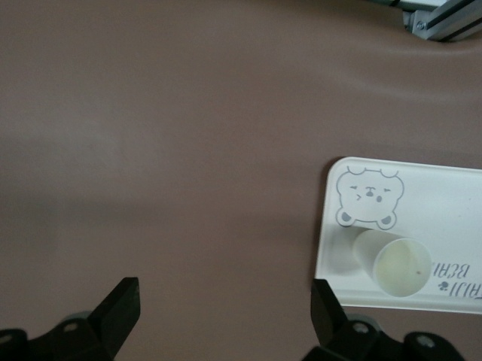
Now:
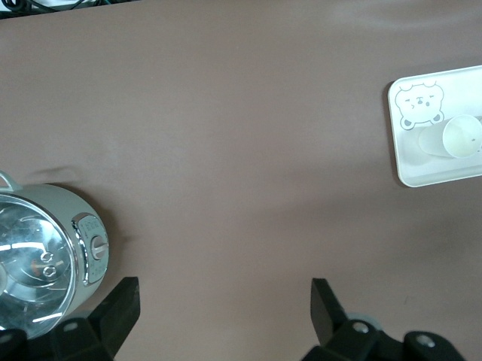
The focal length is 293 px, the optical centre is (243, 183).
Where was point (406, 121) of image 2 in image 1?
[344, 214]
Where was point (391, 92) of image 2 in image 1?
[334, 171]
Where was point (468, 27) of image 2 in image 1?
[457, 113]
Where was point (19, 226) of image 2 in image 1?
out of view
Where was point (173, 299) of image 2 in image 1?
out of view
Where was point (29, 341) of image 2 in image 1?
on the gripper
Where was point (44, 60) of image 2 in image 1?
out of view
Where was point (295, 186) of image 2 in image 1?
[172, 263]
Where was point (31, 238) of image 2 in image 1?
out of view
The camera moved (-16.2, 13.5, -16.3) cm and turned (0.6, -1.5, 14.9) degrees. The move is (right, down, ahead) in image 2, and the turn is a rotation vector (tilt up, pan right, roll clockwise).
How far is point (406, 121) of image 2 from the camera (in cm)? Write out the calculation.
Match in image 1: (344, 214)
Lens distortion: small
With the camera's turn undone = (344, 214) rotated by (-0.6, 1.5, -14.9) degrees = (358, 189)
Shift in y = 189 - 121 = 68 px
Pixels from centre = 189 - 183 = 6 px
Depth = (focal length * move down - pixels from centre * move ahead) / shift = (293 * 13.5 - 6 * (-16.3)) / 68 = (3955.5 - (-97.8)) / 68 = 4053.3 / 68 = 59.6 cm
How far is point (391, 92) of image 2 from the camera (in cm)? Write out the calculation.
Match in image 1: (334, 171)
Lens distortion: small
With the camera's turn undone = (334, 171) rotated by (-0.6, 1.5, -14.9) degrees = (337, 150)
Shift in y = 150 - 92 = 58 px
Pixels from centre = 150 - 183 = -33 px
Depth = (focal length * move down - pixels from centre * move ahead) / shift = (293 * 13.5 - (-33) * (-16.3)) / 58 = (3955.5 - 537.9) / 58 = 3417.6 / 58 = 58.9 cm
